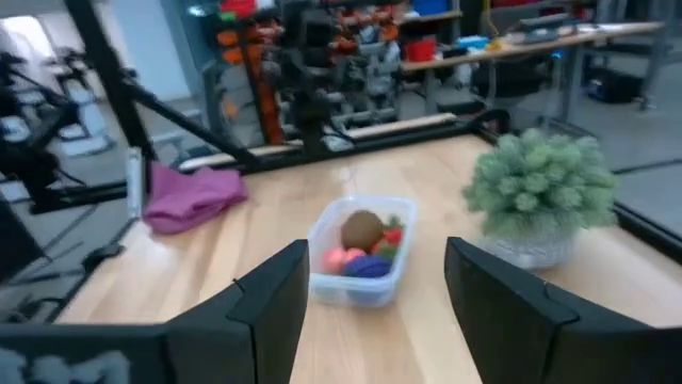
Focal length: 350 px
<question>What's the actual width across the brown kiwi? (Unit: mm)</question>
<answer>~53 mm.</answer>
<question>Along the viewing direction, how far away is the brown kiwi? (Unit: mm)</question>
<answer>~439 mm.</answer>
